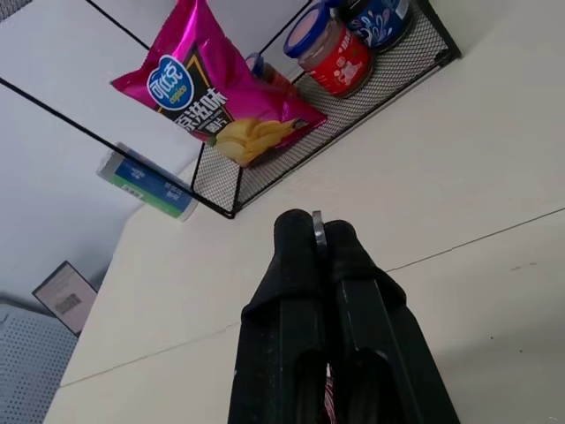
Question: What distance separates pixel x=457, y=376 from the camera?
Answer: about 16.8 cm

Question: What distance separates pixel x=524, y=400 from the camera?
Answer: about 14.5 cm

Question: What distance separates pixel x=176, y=205 from the camera?
Answer: about 54.1 cm

Question: What distance separates pixel x=455, y=239 from the camera?
Answer: about 20.3 cm

Question: What distance separates pixel x=212, y=294 from the camera?
Answer: about 38.2 cm

Question: What distance separates pixel x=62, y=314 from the camera?
Answer: about 112.6 cm

Question: What depth would a depth sensor at the camera report for pixel x=230, y=250?
Answer: about 39.9 cm

